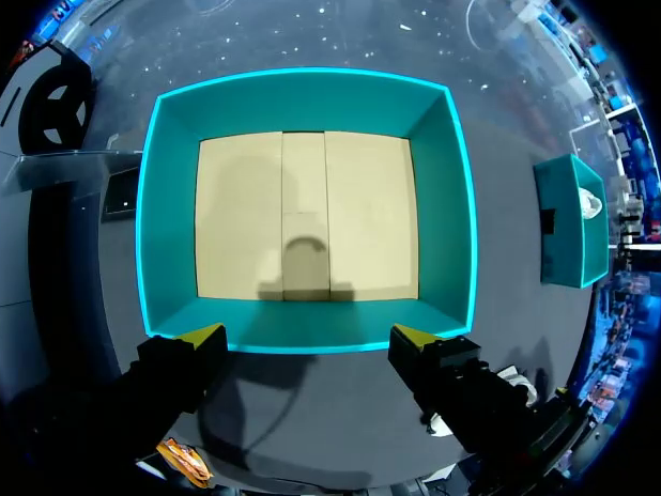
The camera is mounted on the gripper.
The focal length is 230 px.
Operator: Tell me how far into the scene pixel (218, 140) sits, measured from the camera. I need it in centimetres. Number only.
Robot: 31.2
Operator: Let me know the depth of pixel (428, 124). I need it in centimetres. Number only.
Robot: 26.7
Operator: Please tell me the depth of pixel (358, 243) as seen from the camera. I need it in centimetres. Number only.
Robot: 33.7
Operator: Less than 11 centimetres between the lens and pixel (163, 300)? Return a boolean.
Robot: false
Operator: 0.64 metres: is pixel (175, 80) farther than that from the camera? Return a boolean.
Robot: false
